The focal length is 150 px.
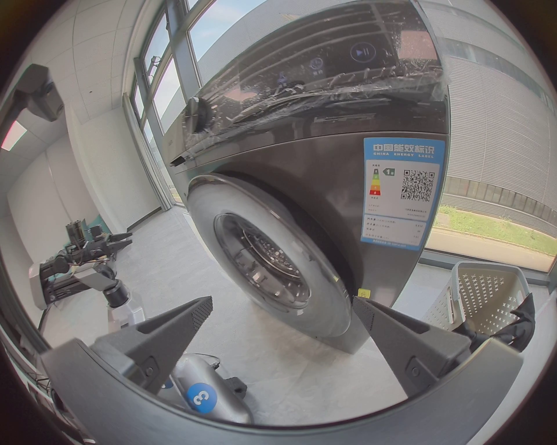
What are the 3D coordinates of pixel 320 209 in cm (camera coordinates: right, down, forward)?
(4.8, -1.5, 17.2)

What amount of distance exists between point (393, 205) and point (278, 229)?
0.401 ft

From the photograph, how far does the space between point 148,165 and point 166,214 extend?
113.3cm

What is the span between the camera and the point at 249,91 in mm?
128

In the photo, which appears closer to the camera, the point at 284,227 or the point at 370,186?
the point at 370,186

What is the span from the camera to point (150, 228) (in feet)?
7.59

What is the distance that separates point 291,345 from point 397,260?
62.8 cm

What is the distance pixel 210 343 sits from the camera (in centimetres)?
59.2

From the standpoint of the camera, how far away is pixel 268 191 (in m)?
0.18

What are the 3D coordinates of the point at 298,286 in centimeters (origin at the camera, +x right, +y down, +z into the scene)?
(5.8, 19.2, 42.7)

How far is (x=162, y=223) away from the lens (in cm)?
232.2

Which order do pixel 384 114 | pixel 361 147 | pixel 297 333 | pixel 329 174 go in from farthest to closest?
pixel 297 333 > pixel 329 174 > pixel 361 147 > pixel 384 114

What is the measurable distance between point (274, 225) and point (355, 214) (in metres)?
0.09

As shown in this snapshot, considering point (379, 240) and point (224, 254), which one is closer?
point (379, 240)

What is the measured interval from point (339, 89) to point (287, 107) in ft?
0.16

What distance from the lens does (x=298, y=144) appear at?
0.458 ft

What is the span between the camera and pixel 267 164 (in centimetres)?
17.8

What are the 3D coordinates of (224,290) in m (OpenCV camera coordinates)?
(-0.343, 0.429, 0.875)

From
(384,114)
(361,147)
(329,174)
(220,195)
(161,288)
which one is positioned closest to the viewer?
(384,114)

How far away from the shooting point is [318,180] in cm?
15.2

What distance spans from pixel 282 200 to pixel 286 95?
0.11 m

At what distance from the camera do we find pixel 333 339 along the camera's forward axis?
41.2 centimetres

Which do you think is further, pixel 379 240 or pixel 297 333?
pixel 297 333
